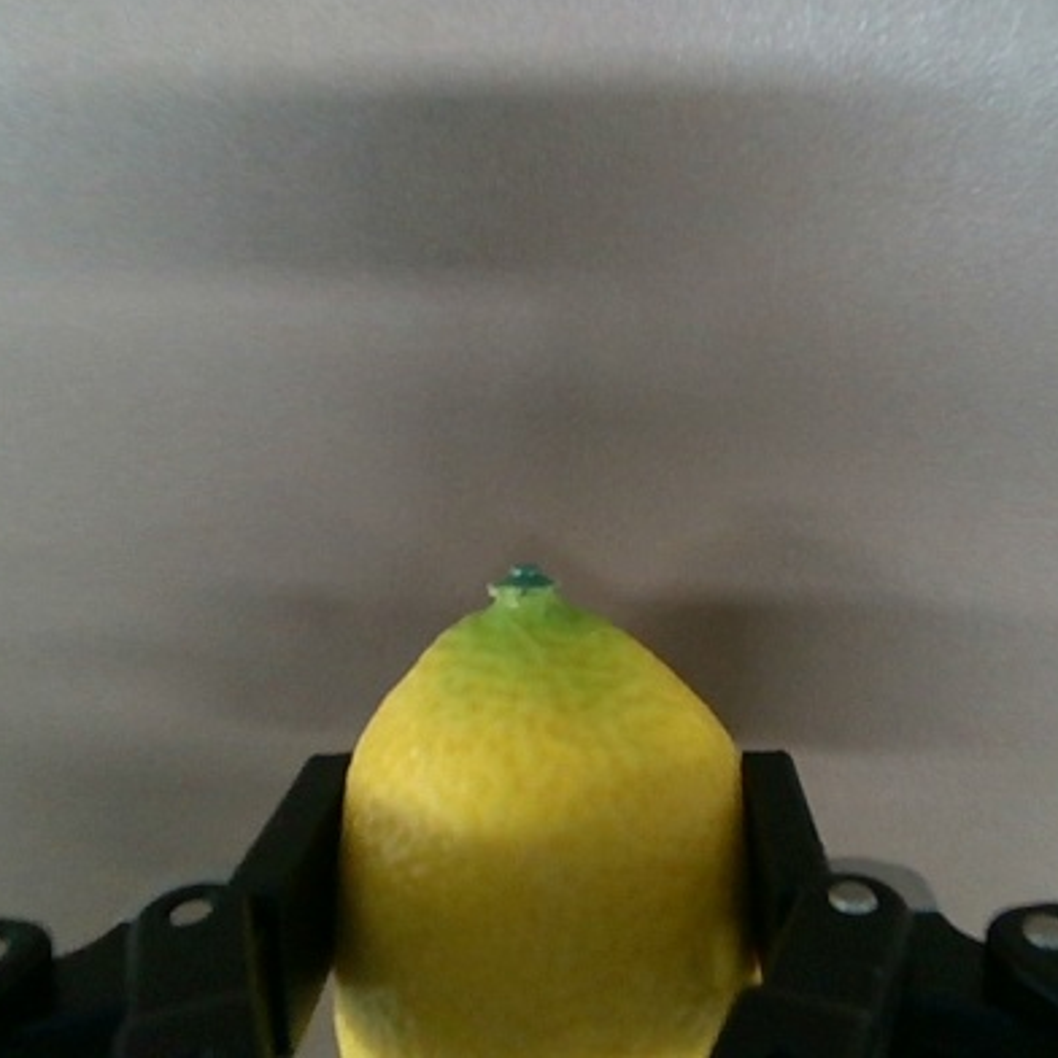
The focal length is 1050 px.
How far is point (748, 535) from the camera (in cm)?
17.4
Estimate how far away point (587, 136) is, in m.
0.161
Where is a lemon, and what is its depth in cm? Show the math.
Position in the image: (543, 827)
Edge pixels: (346, 812), (740, 812)
Apparent span = 740 - 346 = 394 px
Actual span ≈ 5.1 cm
Depth = focal length · actual span / apparent span = 1050 · 5.1 / 394 = 13.6 cm
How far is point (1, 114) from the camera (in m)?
0.174
